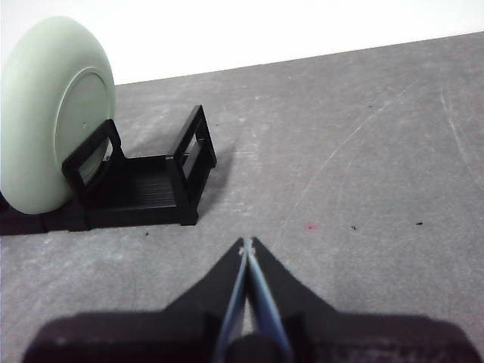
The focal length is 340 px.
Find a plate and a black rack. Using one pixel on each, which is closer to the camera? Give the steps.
Plate: at (57, 85), depth: about 28.6 cm
Black rack: at (156, 189), depth: about 39.4 cm
Depths: 28.6 < 39.4
Answer: plate
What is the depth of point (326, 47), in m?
0.720
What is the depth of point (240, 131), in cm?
49.3
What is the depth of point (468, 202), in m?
0.296
